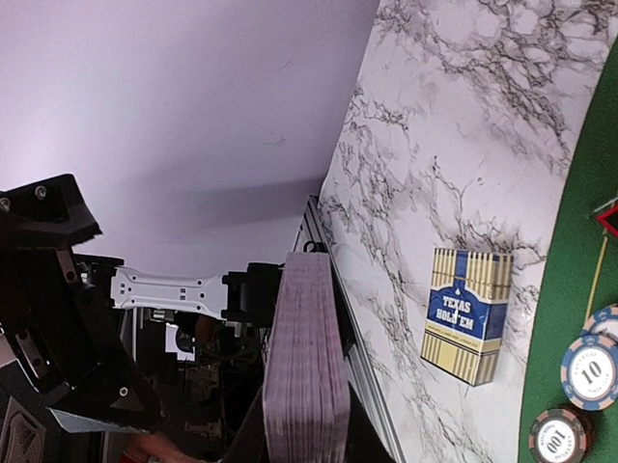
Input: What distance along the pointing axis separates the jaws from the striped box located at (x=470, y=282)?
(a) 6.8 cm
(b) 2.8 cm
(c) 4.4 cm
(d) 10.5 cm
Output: d
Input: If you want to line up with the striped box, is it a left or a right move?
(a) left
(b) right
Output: b
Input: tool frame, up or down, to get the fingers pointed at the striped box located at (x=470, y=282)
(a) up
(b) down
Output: b
